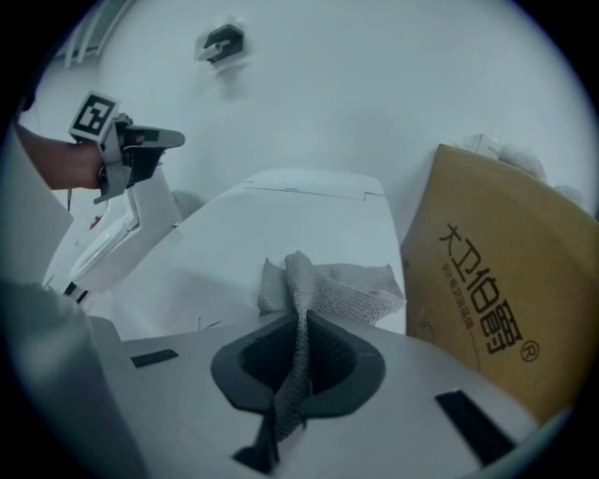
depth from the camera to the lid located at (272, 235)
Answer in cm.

20.7 centimetres

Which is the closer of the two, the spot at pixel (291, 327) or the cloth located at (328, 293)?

The spot at pixel (291, 327)

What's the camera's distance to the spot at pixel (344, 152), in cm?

47.7 centimetres

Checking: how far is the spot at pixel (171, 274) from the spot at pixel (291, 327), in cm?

18.4 centimetres

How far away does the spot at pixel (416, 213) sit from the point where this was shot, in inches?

20.7 inches

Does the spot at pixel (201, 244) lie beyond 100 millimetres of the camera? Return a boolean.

True

